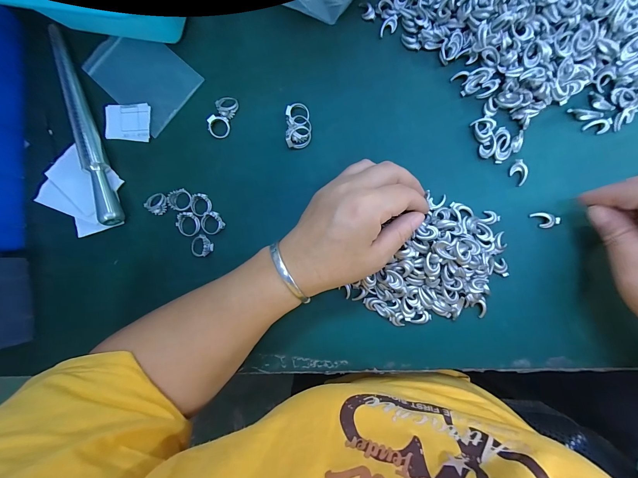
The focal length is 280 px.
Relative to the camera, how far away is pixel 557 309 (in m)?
0.233

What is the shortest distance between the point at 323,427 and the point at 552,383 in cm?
35.0

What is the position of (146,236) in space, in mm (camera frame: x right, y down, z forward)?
(-180, -2, 290)

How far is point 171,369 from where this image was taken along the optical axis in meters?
0.205

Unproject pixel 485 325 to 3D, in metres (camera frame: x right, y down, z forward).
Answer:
(0.143, 0.074, 0.239)

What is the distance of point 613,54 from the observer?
0.224 meters

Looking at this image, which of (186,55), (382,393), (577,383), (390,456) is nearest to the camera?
(390,456)

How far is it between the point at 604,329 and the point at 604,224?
0.094 metres

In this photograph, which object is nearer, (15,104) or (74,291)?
(15,104)

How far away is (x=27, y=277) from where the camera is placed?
0.318 metres

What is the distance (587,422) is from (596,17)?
0.416 meters

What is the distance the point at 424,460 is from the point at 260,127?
29.4cm

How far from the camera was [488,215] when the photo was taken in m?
0.242

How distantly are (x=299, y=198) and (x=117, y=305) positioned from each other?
0.258 metres

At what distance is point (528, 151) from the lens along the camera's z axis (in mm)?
240

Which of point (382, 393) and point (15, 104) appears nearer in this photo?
point (382, 393)

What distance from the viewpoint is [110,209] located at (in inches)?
10.95

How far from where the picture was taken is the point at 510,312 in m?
0.239

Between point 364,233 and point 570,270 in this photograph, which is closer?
point 364,233

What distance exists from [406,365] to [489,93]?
0.253 meters

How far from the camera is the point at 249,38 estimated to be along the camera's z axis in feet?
0.921

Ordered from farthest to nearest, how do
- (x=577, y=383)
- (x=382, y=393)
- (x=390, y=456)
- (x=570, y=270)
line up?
(x=577, y=383), (x=570, y=270), (x=382, y=393), (x=390, y=456)

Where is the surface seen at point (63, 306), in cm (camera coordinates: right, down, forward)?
(-32.7, 8.7, 35.7)
